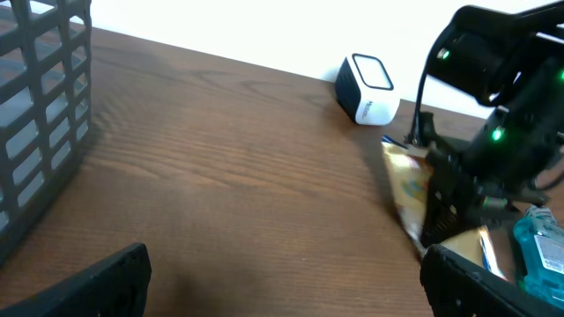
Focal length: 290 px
(1) How much farther forward along the gripper's pointing direction is the bottle than the fingertips? Use meters. No need to be exact.
Solution: 0.20
(2) How far is the bottle laterally from where the fingertips are? Use meters. No need to be exact. Use signs: + is right.
Solution: +0.31
